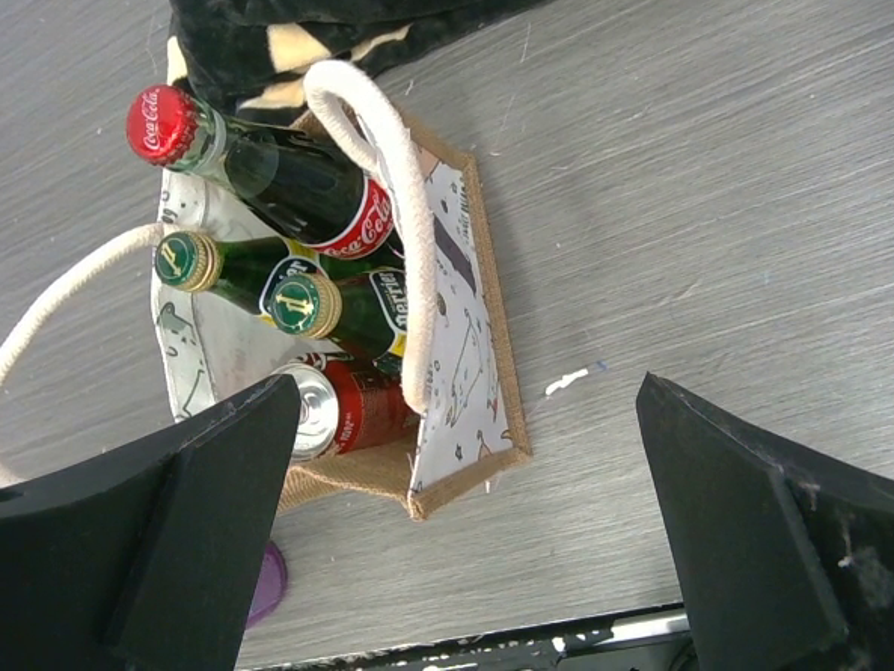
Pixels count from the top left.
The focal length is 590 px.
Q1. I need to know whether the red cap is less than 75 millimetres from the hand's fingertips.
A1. no

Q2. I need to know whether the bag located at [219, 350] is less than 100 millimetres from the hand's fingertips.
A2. no

